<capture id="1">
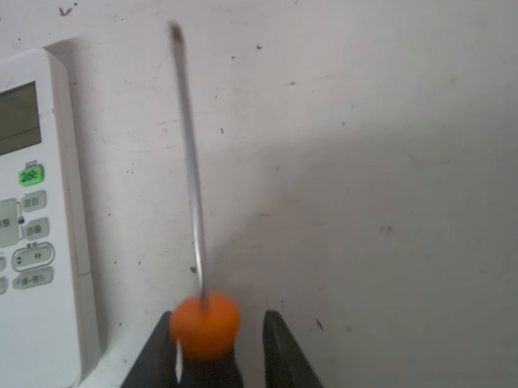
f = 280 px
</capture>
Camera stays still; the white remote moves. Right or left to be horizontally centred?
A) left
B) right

B)

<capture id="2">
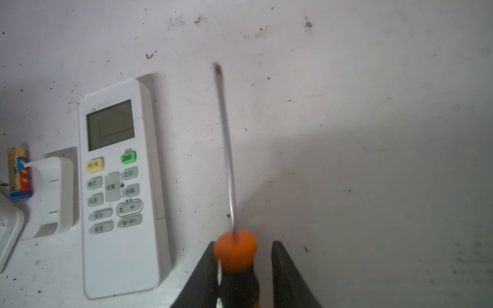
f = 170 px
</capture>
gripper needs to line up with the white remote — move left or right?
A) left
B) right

A)

